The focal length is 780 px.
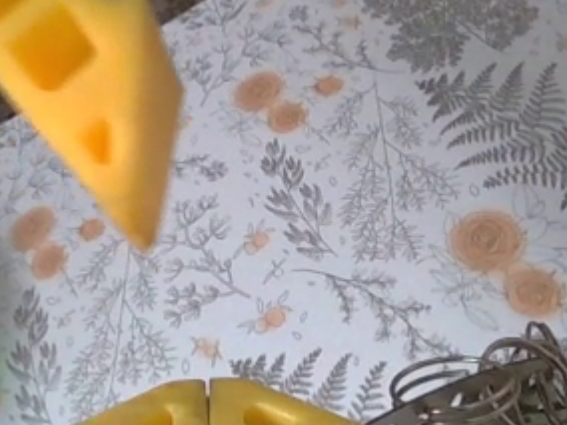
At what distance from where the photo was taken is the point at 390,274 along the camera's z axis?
1.550 feet

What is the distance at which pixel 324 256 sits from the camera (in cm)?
49.2

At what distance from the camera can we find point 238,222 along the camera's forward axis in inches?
20.82

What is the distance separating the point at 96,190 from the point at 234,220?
16.63 inches

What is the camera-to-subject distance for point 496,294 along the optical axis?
1.461 feet

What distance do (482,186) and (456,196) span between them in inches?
0.64

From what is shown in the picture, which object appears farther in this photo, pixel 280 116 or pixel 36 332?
pixel 280 116

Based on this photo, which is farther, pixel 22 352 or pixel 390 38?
pixel 390 38

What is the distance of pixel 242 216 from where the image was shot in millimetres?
531

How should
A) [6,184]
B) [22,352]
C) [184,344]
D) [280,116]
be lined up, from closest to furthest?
[184,344], [22,352], [280,116], [6,184]

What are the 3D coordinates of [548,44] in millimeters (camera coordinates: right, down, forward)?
(176, -113, 534)

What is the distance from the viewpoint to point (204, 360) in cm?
47.6

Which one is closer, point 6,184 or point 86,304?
point 86,304

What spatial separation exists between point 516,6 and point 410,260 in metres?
0.217

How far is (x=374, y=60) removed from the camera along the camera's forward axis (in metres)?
0.577

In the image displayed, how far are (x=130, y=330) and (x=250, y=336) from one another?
83 millimetres

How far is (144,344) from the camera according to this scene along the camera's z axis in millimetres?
496

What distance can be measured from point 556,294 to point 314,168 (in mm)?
173

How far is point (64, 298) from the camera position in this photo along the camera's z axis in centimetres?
53.7

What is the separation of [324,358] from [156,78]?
0.356 metres

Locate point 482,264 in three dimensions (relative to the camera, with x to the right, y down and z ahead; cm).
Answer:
(11.0, 2.8, 45.8)

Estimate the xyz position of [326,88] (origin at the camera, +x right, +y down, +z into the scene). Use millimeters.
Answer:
(31, -91, 575)

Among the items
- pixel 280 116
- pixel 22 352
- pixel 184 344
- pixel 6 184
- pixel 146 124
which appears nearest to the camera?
pixel 146 124
